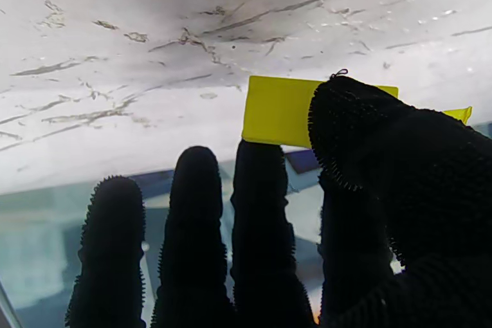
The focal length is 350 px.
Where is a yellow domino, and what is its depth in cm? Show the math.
Location: (278, 103)
Edge pixels: (277, 144), (285, 78)
Size in the image = √((285 - 277)² + (144 - 78)²) = 66 px
True size ≈ 2.2 cm
Distance from the camera = focal length · true size / size in the image = 350 · 2.2 / 66 = 11.7 cm
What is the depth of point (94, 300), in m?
0.115
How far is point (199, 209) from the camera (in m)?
0.130
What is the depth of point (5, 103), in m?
0.119
